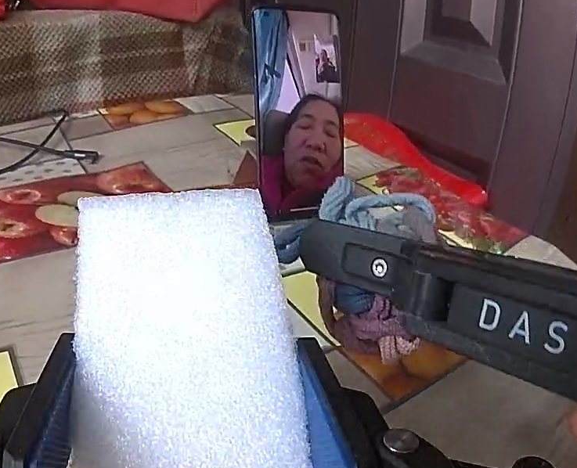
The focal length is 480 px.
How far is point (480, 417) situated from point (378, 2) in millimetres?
736

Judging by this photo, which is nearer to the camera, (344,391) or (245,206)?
(344,391)

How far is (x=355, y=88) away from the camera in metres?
0.863

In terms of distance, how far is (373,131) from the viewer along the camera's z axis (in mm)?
798

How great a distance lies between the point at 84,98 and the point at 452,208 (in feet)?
1.659

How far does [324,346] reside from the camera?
26.0cm

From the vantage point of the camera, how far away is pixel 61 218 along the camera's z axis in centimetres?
33.2

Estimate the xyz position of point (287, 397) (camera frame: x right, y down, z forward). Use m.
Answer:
(0.001, 0.037, 0.106)

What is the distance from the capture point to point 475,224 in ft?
1.296

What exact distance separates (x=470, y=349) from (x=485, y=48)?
2.215 ft

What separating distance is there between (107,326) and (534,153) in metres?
0.631

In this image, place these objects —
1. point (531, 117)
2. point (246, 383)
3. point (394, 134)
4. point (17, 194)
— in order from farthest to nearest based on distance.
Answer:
point (394, 134) → point (531, 117) → point (17, 194) → point (246, 383)

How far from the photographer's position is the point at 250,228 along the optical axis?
130mm

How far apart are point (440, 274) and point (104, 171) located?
38.6 cm

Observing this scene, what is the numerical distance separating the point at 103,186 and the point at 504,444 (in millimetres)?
359

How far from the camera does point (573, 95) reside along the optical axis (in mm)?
513

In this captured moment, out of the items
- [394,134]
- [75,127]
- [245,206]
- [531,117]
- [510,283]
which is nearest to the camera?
[510,283]

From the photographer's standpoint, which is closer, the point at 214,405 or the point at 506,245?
the point at 214,405

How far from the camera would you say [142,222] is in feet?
0.409

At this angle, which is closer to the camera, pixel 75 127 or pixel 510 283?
pixel 510 283

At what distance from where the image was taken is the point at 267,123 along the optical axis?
0.340 m

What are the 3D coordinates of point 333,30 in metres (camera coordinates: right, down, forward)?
(0.039, -0.154, 0.348)

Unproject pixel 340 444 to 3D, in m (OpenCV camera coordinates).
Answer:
(0.011, 0.037, 0.081)
